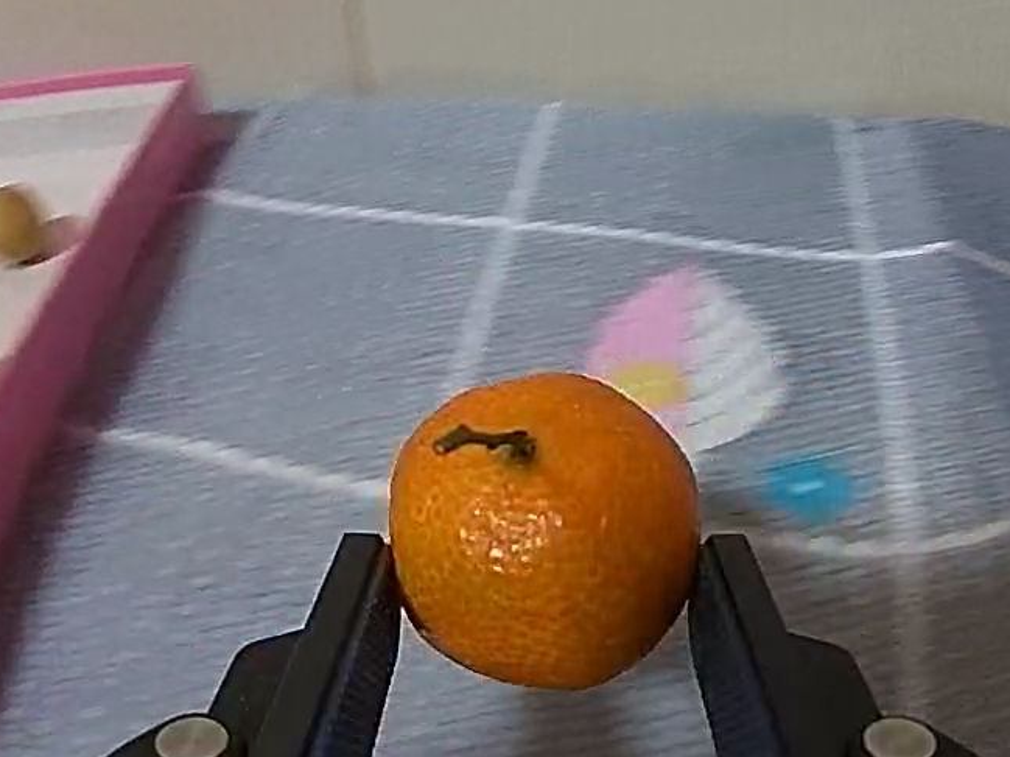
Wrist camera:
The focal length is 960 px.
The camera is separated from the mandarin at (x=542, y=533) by 10.4 cm.
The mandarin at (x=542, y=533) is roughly 3.8 cm across.
